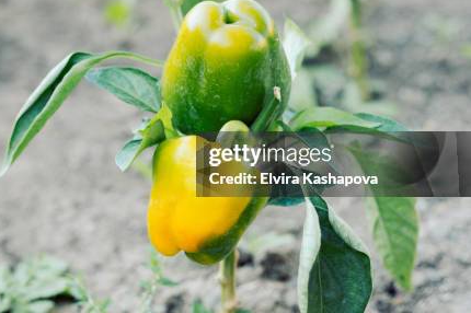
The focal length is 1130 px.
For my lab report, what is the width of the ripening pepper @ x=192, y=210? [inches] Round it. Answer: Probably around 3 inches.
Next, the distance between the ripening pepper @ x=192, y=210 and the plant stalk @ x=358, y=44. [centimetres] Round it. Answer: Looks like 49 centimetres.
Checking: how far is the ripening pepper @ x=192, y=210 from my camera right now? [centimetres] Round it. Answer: Estimated at 69 centimetres.
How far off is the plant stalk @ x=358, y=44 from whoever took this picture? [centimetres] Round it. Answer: The camera is 112 centimetres from the plant stalk @ x=358, y=44.
